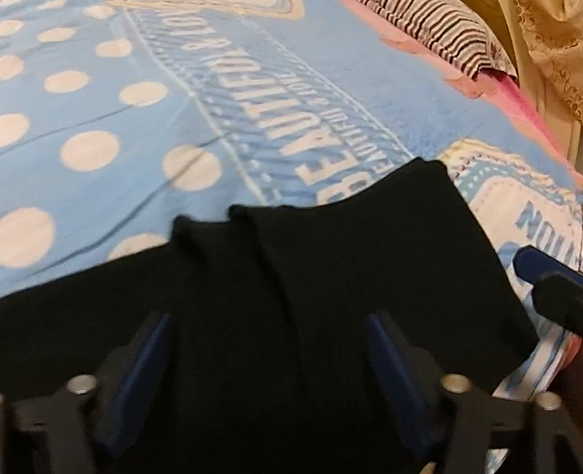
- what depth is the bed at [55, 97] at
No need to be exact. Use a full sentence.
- Looking through the camera, the bed at [55, 97] is about 158 mm away.
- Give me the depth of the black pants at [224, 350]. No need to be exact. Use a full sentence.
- The picture puts the black pants at [224, 350] at a depth of 111 mm.
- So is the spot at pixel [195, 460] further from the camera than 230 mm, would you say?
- No
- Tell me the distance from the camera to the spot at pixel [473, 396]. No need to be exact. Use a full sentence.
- The depth at the spot at pixel [473, 396] is 67 mm.
